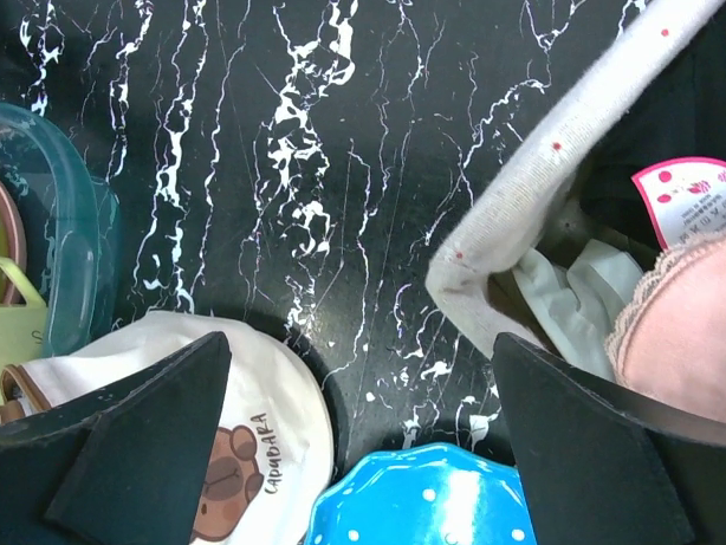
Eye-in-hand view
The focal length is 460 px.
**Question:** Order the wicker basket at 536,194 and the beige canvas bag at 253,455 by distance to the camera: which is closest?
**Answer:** the wicker basket

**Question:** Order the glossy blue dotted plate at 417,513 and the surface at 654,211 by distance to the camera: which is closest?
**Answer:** the surface at 654,211

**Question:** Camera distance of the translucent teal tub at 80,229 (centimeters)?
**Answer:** 31.1cm

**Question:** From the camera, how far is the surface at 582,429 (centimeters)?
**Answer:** 8.8cm

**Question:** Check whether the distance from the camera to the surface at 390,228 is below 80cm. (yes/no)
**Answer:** yes

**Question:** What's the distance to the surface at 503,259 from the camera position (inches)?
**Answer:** 6.6in

